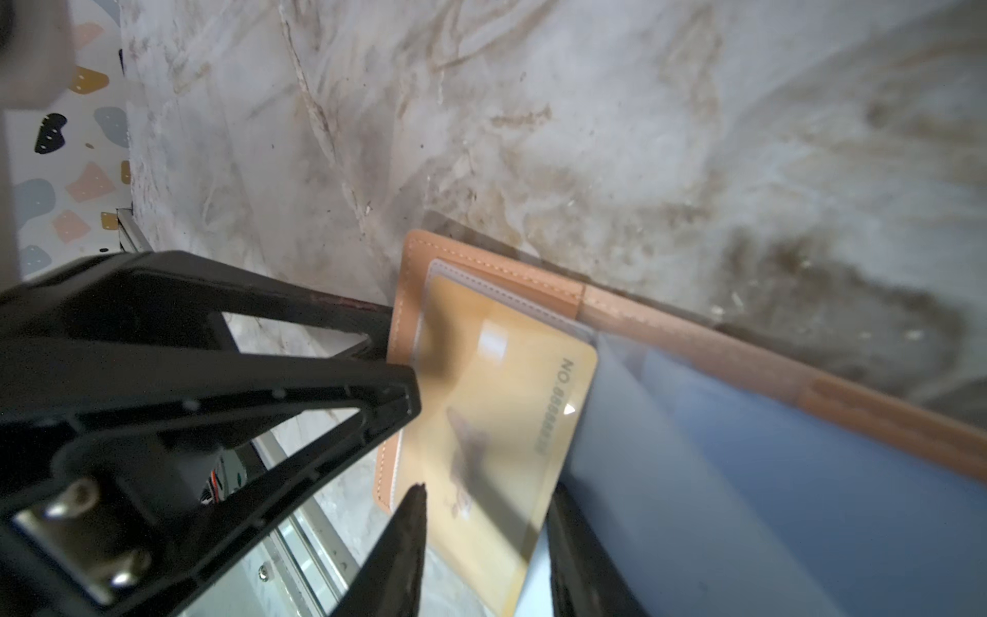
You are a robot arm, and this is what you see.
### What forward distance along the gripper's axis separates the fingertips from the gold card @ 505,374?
1.4 cm.

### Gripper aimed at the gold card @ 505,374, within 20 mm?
No.

